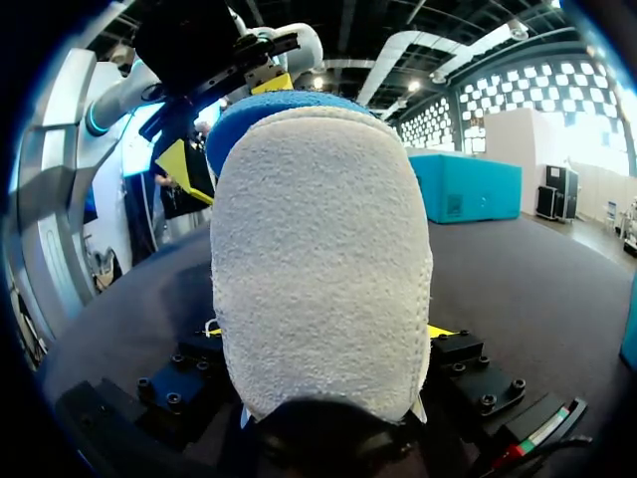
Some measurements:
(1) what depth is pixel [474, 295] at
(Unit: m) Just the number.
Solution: 0.165
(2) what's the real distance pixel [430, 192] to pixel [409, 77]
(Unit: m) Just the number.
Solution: 6.211
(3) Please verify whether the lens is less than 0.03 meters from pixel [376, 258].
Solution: nope
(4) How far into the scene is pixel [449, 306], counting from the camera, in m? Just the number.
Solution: 0.158
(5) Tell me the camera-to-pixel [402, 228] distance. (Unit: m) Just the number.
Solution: 0.051
